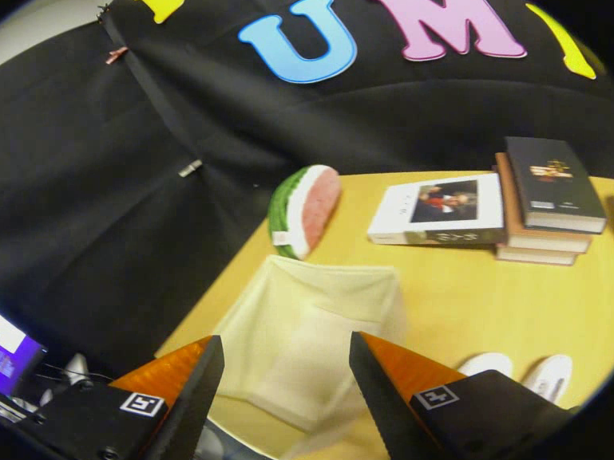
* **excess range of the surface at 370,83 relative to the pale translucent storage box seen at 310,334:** 18.1 centimeters
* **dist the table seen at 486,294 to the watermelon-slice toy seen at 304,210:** 41.5 centimeters
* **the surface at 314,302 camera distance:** 44.0 centimeters
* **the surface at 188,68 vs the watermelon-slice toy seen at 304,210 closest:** the watermelon-slice toy seen at 304,210
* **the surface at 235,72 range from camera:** 70.6 centimeters
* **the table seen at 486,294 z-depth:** 34.0 centimeters
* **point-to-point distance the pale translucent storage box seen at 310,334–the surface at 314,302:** 6.6 centimeters
